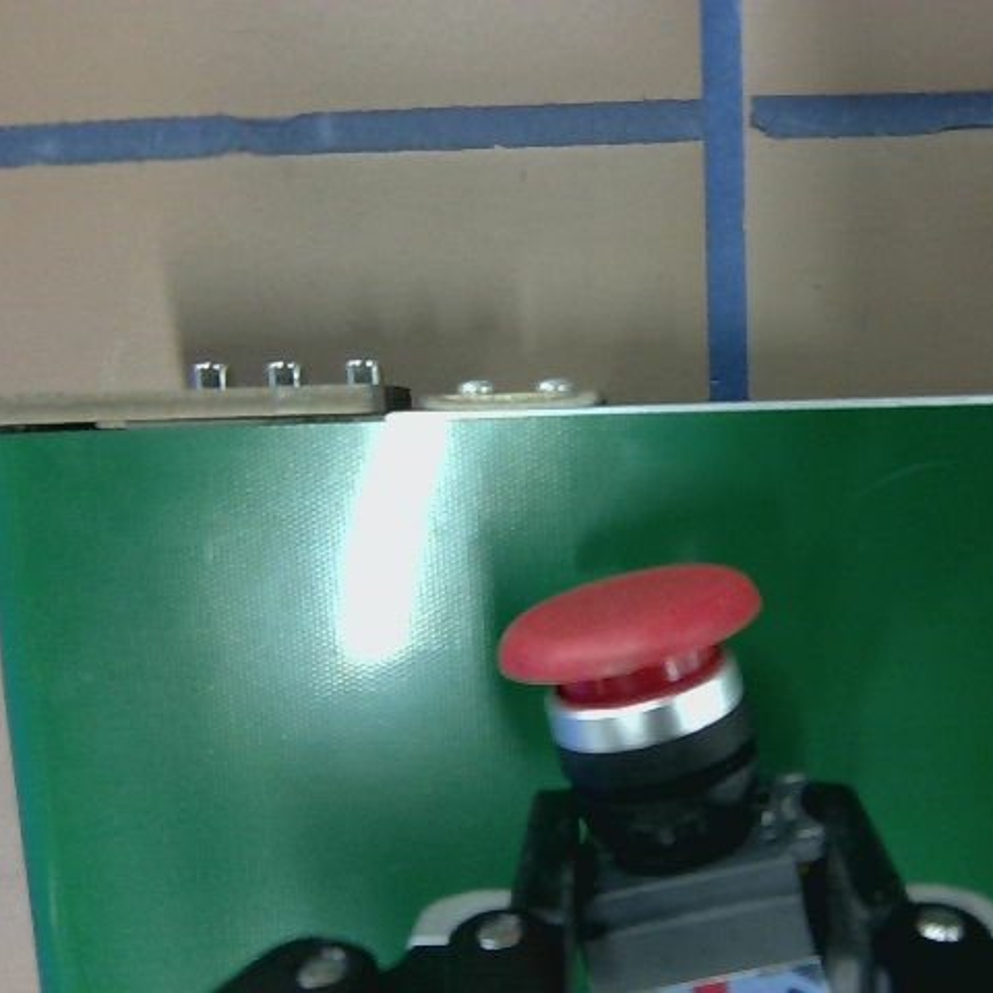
vertical offset, wrist-cam image, gripper line to the red button at (648, 619)
[mm]
Answer:
40 mm up
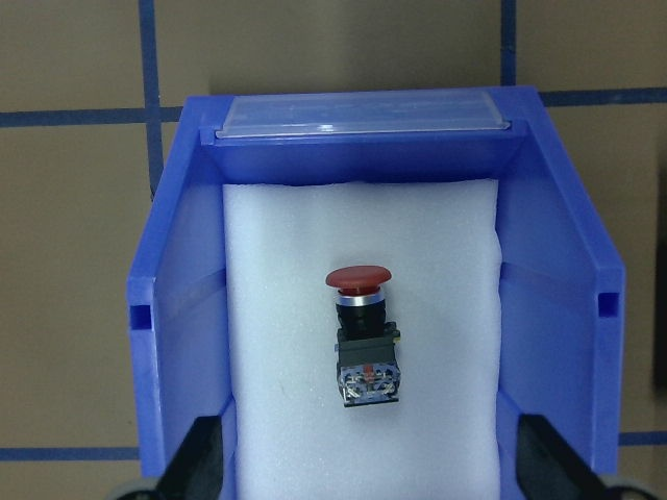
vertical offset, wrist-cam image, gripper line to the red button at (355, 280)
[mm]
Answer:
29 mm up
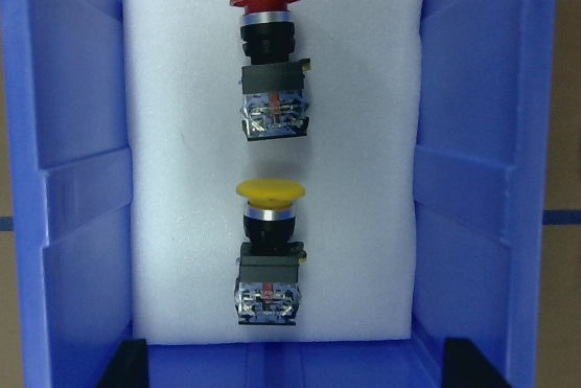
vertical offset, wrist-cam image, gripper line to the bin at (487, 10)
[mm]
Answer:
120 mm up
